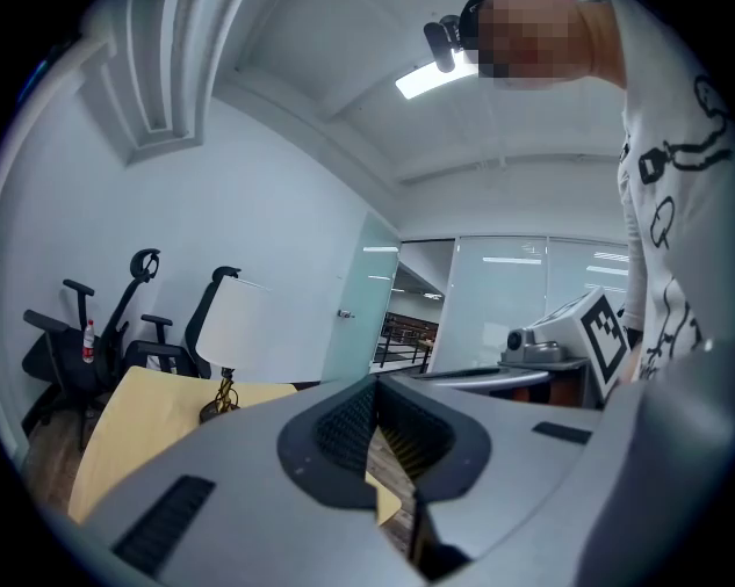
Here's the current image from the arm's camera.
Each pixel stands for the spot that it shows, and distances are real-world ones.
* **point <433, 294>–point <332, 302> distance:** 2.62 m
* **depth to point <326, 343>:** 1.98 m
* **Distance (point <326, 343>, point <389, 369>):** 1.88 m
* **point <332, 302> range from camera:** 1.99 m
